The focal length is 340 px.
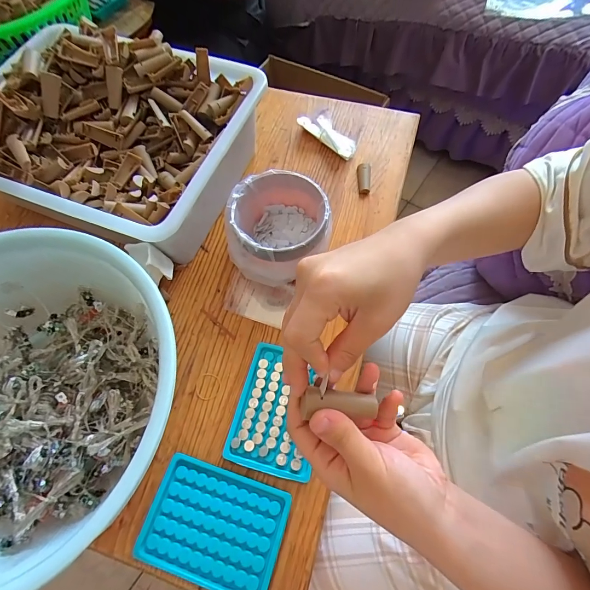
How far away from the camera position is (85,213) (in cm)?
37.4

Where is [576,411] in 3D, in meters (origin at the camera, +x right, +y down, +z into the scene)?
(0.191, 0.080, 0.232)

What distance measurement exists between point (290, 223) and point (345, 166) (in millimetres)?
149

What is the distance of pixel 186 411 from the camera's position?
0.392 meters

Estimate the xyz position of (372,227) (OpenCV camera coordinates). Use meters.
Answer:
(0.110, -0.095, 0.484)

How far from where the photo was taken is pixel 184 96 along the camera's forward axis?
1.546ft

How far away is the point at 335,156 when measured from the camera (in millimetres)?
534

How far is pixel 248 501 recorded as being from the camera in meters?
0.345

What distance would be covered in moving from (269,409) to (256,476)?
0.224 feet

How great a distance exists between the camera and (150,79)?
455 millimetres

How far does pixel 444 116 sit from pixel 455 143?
9.9 centimetres

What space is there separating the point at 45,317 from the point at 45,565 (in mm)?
283

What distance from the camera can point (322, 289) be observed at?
0.633 feet

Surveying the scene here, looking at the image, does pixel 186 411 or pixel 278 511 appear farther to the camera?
pixel 186 411

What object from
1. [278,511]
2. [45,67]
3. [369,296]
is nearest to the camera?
[369,296]

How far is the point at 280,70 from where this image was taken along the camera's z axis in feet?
3.412

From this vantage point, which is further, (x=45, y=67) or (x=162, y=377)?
(x=45, y=67)

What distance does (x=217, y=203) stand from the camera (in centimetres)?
51.2

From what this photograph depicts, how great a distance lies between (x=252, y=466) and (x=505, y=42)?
103.3 centimetres

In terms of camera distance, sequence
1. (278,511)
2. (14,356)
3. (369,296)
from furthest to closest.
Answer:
(14,356)
(278,511)
(369,296)

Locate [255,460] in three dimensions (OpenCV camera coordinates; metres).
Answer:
(-0.042, 0.177, 0.366)

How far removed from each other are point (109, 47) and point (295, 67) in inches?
28.31

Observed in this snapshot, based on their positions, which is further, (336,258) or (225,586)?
(225,586)
